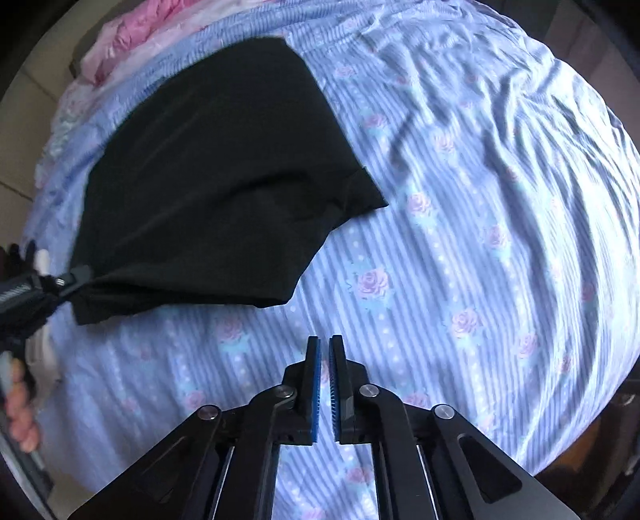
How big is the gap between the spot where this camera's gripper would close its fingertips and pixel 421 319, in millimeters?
63

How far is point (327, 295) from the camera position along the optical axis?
0.15 meters

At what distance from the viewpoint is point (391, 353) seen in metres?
0.14

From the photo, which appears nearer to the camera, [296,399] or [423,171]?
[296,399]

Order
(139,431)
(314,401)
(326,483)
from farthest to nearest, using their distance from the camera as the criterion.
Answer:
1. (139,431)
2. (326,483)
3. (314,401)

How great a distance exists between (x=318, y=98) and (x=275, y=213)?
0.351 ft

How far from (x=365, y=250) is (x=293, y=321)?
0.07 metres

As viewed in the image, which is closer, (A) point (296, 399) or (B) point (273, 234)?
(A) point (296, 399)

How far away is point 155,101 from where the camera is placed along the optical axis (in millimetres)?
165

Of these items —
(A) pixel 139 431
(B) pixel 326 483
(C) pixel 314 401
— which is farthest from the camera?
(A) pixel 139 431

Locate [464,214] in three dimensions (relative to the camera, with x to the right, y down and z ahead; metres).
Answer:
(0.101, -0.044, 0.152)

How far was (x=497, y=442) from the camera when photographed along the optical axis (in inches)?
4.61

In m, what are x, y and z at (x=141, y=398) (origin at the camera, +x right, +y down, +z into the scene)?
(-0.168, 0.114, 0.160)

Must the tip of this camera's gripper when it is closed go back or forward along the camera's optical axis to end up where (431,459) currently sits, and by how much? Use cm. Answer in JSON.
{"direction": "back", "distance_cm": 7.9}

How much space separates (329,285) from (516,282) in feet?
0.45

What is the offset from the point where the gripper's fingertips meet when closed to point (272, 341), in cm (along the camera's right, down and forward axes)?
(-3.4, 0.7, 2.6)

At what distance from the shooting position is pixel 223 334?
16.0 cm

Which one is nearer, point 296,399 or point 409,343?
point 296,399

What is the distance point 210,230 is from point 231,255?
2.3 centimetres

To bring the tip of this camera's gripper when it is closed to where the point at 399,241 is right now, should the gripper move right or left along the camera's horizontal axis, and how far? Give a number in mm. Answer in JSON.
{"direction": "right", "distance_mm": 49}

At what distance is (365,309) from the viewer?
15.1cm

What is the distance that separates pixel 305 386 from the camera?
79mm

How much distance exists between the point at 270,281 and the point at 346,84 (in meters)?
0.20

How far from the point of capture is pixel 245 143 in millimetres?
147

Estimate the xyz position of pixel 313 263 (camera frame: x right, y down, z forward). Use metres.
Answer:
(-0.007, -0.008, 0.160)

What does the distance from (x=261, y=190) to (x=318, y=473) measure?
20.1 cm

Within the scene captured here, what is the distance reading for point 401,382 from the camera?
0.14m
